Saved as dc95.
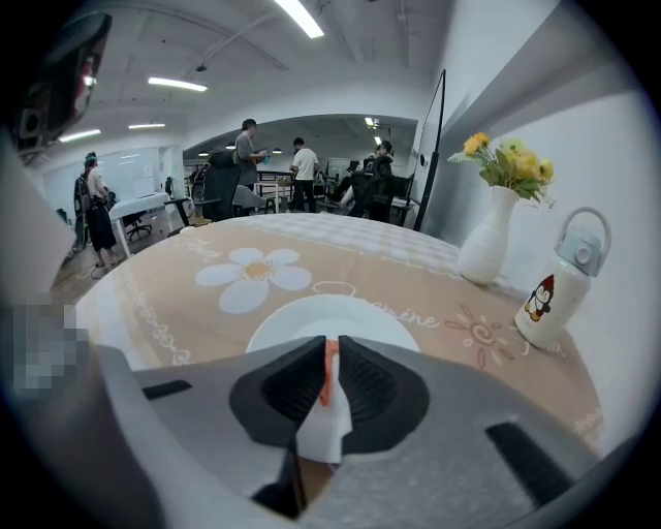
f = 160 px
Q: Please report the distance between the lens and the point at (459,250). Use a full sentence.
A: The camera's distance to the point at (459,250) comes out to 45.1cm.
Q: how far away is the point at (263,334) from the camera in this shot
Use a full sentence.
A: From where the picture was taken, the point at (263,334) is about 13.0cm away.
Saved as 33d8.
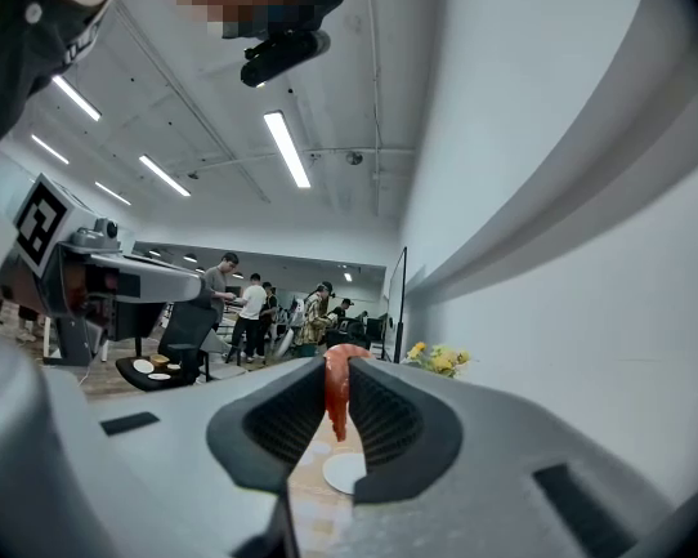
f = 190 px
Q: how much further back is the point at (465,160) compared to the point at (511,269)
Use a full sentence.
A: Subtracting the depth of the point at (511,269) from that of the point at (465,160) gives 10.2cm.
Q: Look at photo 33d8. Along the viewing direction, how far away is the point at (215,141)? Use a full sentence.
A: The z-distance from the camera to the point at (215,141) is 225.2cm.
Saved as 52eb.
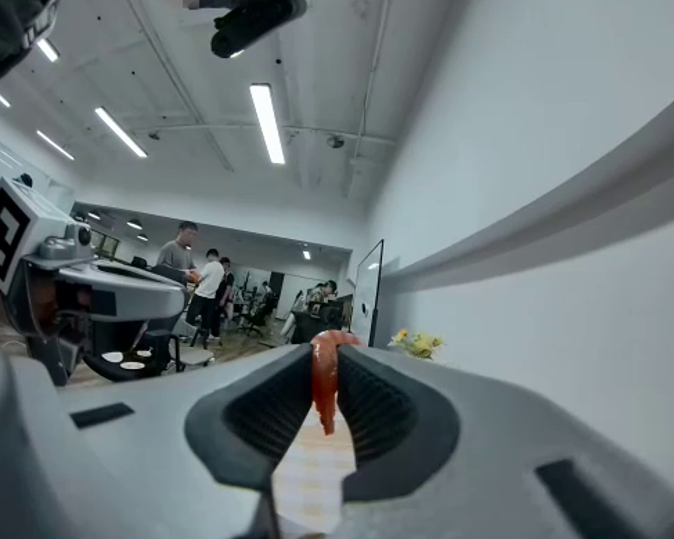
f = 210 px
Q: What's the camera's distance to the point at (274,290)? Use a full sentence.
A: The point at (274,290) has a depth from the camera of 523.3cm.
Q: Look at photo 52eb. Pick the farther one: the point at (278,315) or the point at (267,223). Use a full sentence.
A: Measured from the camera, the farther of the point at (278,315) and the point at (267,223) is the point at (278,315).
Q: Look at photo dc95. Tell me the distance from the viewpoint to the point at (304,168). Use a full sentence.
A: The estimated depth of the point at (304,168) from the camera is 304.5cm.
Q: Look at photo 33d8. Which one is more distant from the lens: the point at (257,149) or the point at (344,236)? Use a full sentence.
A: For the point at (257,149) versus the point at (344,236), the deeper object is the point at (344,236).
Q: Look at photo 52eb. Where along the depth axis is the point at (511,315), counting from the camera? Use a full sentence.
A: From where the picture was taken, the point at (511,315) is about 69.3cm away.
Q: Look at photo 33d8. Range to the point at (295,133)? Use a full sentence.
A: From where the picture was taken, the point at (295,133) is about 222.2cm away.
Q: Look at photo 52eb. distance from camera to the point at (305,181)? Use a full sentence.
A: The distance between the lens and the point at (305,181) is 352.1cm.
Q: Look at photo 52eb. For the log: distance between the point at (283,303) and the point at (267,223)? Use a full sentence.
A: A straight line from the point at (283,303) to the point at (267,223) would be 231.8cm long.
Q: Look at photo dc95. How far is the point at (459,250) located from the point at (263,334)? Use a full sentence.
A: The Euclidean distance from the point at (459,250) to the point at (263,334) measures 60.6cm.
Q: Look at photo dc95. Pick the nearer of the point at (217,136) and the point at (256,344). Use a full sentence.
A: Weighing the point at (217,136) against the point at (256,344) for camera distance, the nearer is the point at (256,344).
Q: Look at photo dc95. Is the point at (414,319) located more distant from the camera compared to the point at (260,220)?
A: No
